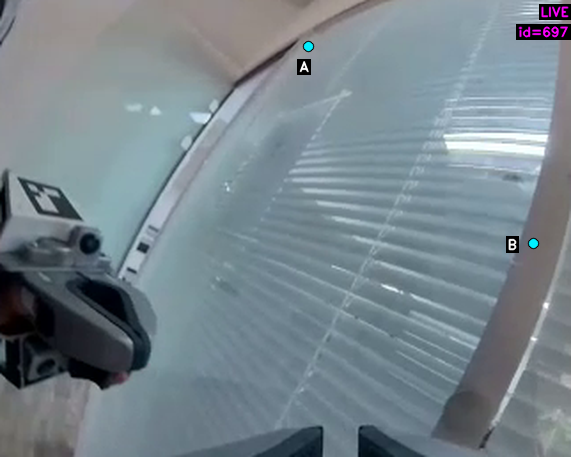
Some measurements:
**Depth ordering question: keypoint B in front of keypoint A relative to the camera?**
Yes

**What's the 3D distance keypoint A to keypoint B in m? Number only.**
1.065

